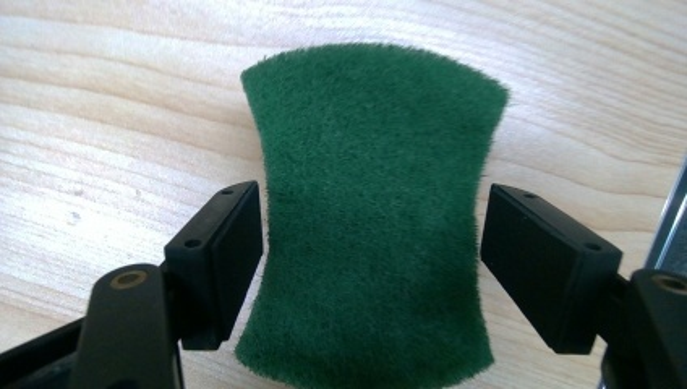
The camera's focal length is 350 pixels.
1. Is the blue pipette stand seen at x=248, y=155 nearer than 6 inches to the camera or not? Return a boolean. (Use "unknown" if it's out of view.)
unknown
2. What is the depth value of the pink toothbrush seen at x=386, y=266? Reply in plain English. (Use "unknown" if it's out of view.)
unknown
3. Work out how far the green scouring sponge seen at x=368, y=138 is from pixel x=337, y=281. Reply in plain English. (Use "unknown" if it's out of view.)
Roughly 1.5 inches.
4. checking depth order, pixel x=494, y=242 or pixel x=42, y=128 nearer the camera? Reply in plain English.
Pixel x=494, y=242 is closer.
